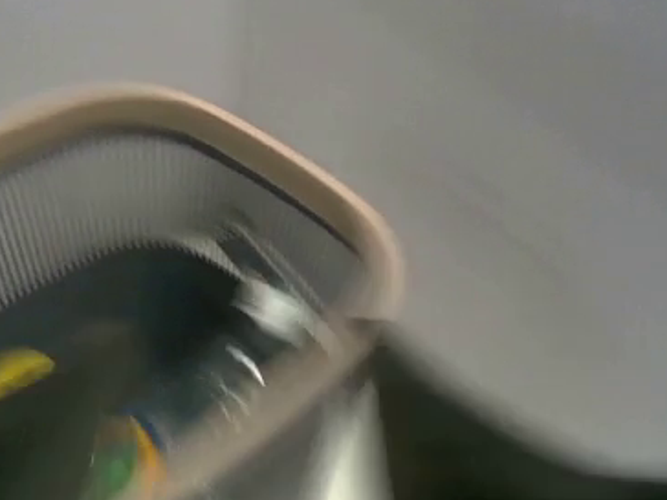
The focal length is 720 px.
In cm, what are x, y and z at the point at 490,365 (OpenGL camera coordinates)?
(12.6, -9.4, -59.6)

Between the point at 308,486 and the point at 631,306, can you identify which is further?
the point at 631,306

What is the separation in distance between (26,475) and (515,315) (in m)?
0.48

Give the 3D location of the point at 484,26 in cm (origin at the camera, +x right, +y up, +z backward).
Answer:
(10.1, 15.0, -49.4)

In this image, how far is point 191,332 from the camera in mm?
525

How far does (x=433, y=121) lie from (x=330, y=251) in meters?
0.20

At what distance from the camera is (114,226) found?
0.47 m

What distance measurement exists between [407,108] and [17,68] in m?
0.34

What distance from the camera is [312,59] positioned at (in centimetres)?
67.1

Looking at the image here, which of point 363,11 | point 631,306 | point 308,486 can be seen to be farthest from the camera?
point 363,11

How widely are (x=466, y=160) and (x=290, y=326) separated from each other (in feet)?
0.68

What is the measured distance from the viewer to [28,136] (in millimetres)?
399

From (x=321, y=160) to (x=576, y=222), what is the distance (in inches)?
11.63

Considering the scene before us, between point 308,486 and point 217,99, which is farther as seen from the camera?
point 217,99

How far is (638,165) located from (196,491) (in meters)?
0.32

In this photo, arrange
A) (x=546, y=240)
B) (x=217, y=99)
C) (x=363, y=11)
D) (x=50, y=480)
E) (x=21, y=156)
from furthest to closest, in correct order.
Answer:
1. (x=217, y=99)
2. (x=363, y=11)
3. (x=546, y=240)
4. (x=21, y=156)
5. (x=50, y=480)

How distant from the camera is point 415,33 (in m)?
0.55

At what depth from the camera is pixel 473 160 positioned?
0.54 m

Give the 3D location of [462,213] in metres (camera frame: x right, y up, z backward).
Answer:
(0.099, 0.028, -0.570)

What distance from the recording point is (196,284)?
50.7 centimetres

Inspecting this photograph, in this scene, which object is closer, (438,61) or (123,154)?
(123,154)

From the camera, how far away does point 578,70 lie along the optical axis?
0.44 metres

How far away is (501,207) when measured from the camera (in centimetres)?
53.3
